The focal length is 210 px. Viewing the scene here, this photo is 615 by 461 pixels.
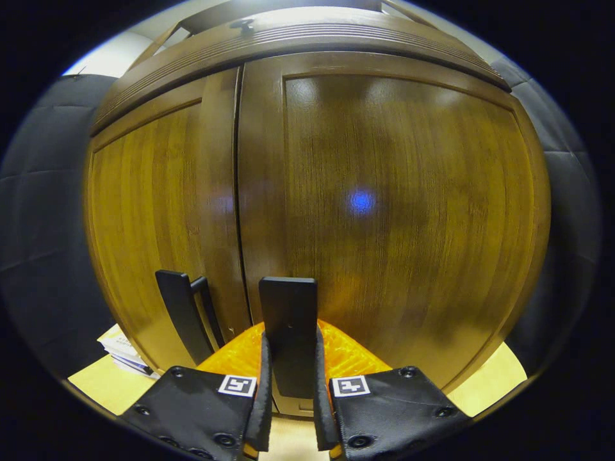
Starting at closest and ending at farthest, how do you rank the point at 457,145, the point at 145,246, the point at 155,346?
1. the point at 457,145
2. the point at 145,246
3. the point at 155,346

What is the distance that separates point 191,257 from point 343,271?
0.390 feet

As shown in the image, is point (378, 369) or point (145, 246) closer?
point (378, 369)

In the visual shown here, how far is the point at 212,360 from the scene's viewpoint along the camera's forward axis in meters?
0.076

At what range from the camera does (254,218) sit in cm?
13.1

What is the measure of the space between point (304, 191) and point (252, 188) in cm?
3.4

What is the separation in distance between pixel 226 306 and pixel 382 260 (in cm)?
12.6

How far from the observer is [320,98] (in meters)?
0.111

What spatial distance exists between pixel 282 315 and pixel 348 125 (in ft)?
0.439

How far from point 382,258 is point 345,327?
0.069 m

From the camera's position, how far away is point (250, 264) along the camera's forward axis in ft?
0.454

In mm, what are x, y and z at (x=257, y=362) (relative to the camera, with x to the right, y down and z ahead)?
(-24, 74, 81)

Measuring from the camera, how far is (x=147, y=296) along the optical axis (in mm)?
167

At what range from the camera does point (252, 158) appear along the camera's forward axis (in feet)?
0.405

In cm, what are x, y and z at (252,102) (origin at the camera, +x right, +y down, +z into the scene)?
(-3.7, -10.3, 11.6)

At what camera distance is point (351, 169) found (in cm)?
11.7

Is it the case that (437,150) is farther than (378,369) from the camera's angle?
Yes

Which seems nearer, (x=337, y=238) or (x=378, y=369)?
(x=378, y=369)

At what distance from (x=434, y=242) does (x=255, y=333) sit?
0.439 ft

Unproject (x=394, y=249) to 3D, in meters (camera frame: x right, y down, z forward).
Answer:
(0.056, 0.013, 0.123)

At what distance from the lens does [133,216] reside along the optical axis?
5.92 inches

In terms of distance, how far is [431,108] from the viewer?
0.099 metres

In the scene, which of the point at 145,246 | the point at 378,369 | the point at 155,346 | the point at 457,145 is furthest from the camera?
the point at 155,346
